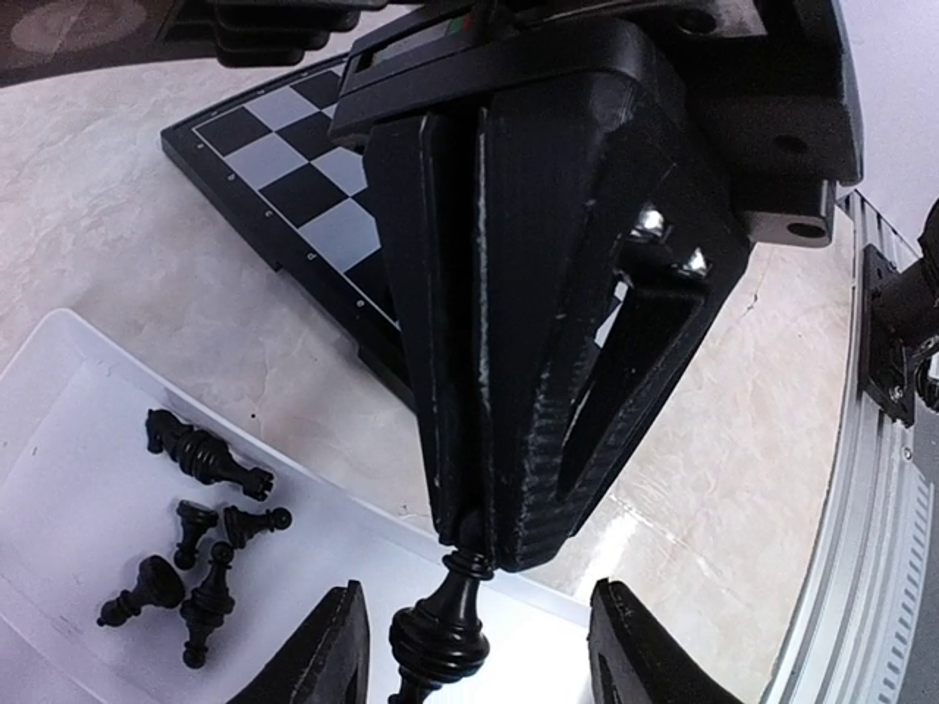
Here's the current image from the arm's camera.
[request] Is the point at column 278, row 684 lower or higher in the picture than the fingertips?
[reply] Lower.
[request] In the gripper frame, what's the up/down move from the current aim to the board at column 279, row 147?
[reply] Up: 7.7 centimeters.
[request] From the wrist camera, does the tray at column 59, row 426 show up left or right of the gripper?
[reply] Left.
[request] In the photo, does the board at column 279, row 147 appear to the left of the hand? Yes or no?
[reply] Yes.
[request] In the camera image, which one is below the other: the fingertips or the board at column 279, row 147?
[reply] The fingertips.
